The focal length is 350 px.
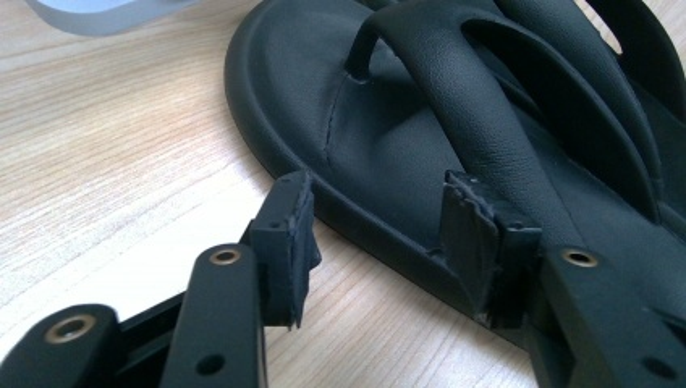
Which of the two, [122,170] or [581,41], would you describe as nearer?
[122,170]

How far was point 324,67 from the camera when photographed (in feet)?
0.55

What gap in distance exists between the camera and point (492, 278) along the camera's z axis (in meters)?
0.08

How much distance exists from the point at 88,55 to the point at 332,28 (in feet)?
0.37

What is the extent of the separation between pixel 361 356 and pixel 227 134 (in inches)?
4.26

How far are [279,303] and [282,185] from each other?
32mm

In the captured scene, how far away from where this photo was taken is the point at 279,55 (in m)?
0.16

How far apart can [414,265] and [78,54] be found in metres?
0.17

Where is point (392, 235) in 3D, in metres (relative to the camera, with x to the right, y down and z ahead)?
(0.019, 0.016, 0.139)

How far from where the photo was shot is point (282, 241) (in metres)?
0.07

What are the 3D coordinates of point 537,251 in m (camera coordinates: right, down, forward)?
(0.042, 0.012, 0.075)

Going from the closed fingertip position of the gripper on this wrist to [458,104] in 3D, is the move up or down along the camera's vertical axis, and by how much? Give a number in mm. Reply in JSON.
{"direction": "up", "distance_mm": 32}

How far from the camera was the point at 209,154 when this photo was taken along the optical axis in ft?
0.49

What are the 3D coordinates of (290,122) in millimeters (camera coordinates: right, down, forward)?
(-22, -31, 150)

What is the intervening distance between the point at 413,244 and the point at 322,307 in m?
0.04

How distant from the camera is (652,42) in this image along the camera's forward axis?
0.21 meters

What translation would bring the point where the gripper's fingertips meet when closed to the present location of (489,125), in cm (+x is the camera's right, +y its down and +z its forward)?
(3.8, -2.4, 0.2)

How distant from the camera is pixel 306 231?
90 millimetres

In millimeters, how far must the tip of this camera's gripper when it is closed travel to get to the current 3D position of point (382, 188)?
38

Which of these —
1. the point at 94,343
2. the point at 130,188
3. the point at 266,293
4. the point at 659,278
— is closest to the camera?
the point at 94,343

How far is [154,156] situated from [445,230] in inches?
4.61

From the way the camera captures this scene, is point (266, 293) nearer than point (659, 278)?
Yes

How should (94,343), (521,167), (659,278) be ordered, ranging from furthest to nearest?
(659,278)
(521,167)
(94,343)

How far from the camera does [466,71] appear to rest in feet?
0.39

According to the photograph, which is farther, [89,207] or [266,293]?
[89,207]

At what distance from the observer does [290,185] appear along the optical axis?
94mm

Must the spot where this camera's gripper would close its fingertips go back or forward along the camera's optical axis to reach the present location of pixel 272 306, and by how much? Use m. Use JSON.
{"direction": "back", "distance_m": 0.035}
